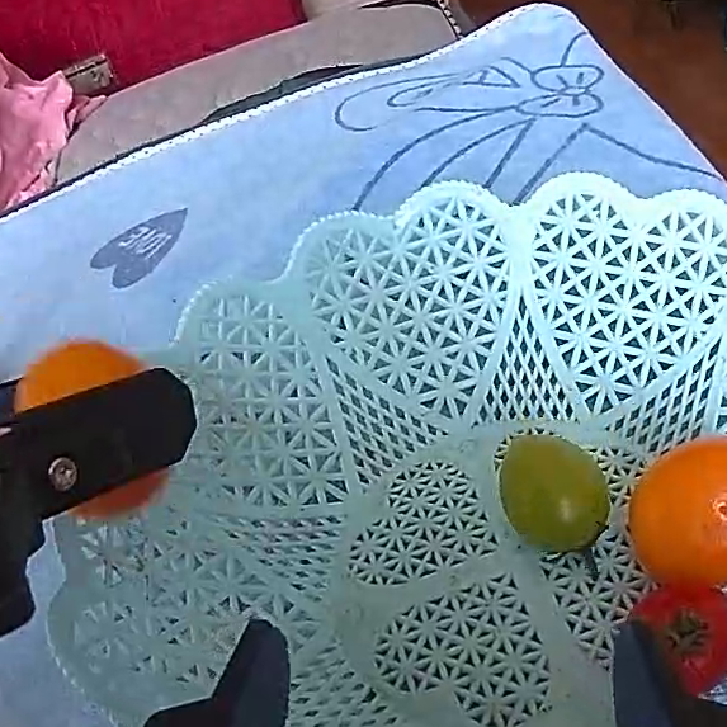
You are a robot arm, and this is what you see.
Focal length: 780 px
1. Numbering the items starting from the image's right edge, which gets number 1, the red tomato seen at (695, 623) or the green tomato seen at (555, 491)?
the red tomato
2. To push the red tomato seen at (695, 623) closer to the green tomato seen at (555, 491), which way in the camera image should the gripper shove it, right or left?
left
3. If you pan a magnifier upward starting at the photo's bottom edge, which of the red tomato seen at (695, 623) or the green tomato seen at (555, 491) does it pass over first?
the red tomato
